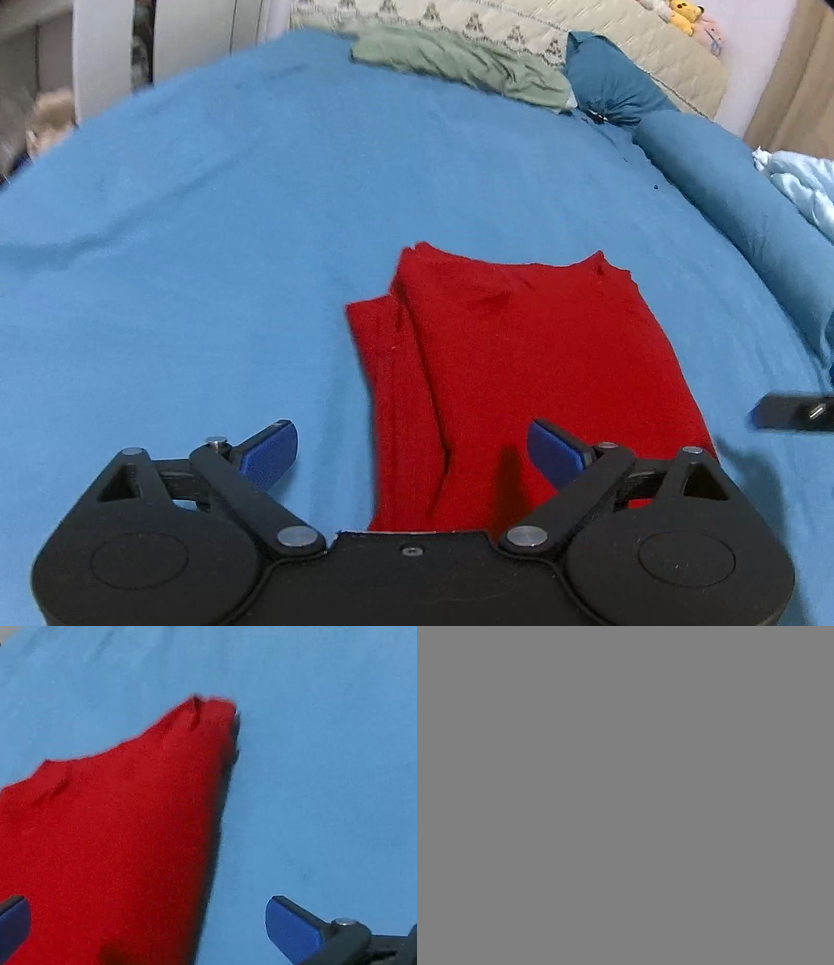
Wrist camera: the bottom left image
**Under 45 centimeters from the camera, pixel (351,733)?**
Yes.

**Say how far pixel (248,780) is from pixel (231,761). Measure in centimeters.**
2.2 centimeters.

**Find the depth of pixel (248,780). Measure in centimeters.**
24.9 centimeters.

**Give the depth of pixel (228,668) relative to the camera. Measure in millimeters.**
345 millimeters.

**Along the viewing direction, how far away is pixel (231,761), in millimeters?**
263 millimeters.

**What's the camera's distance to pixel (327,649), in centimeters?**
30.9 centimeters.

